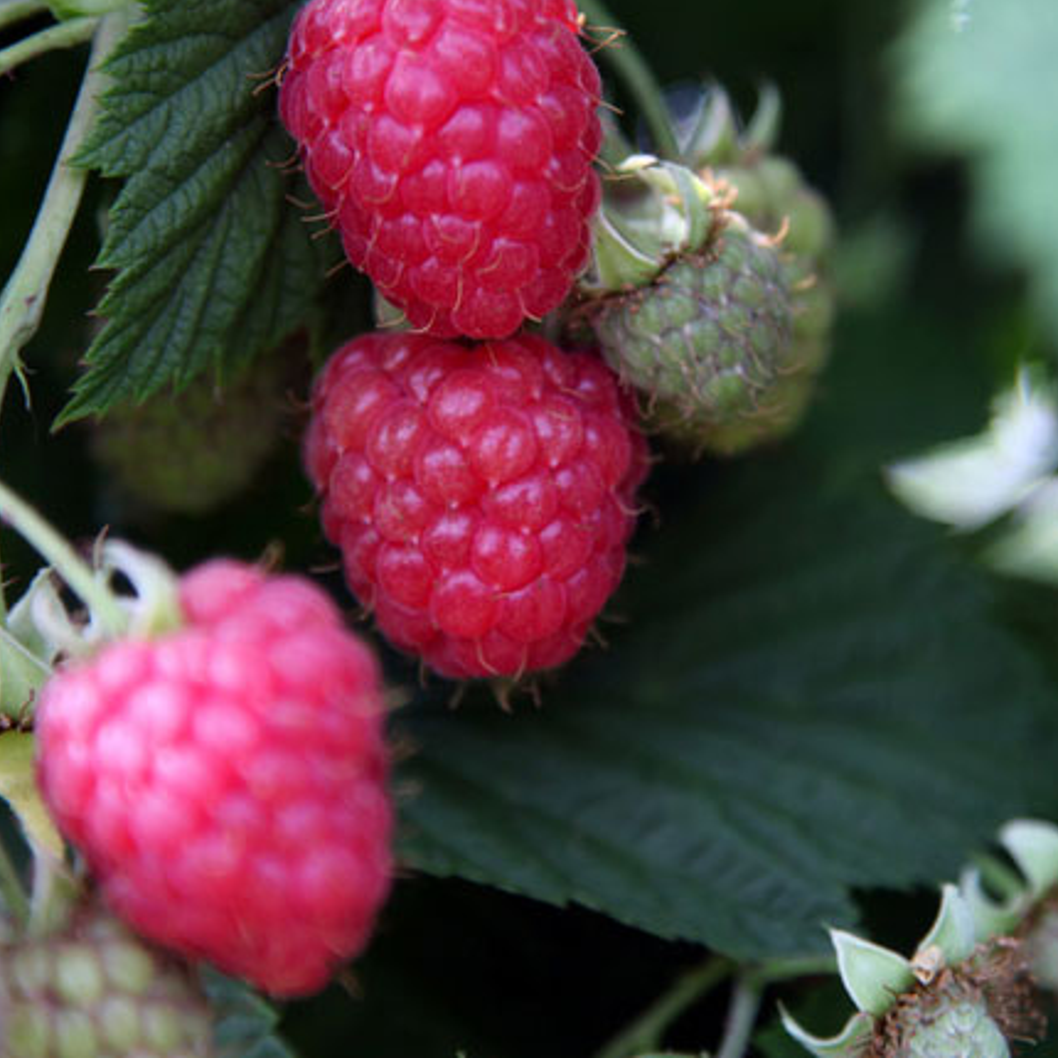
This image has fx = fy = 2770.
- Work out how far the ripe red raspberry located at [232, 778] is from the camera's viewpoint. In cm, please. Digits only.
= 15.2
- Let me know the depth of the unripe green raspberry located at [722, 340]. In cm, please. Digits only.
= 18.4
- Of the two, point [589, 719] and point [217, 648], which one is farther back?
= point [589, 719]
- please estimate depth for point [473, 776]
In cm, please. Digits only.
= 20.2
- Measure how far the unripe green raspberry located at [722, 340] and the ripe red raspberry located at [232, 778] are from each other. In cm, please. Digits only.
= 4.9
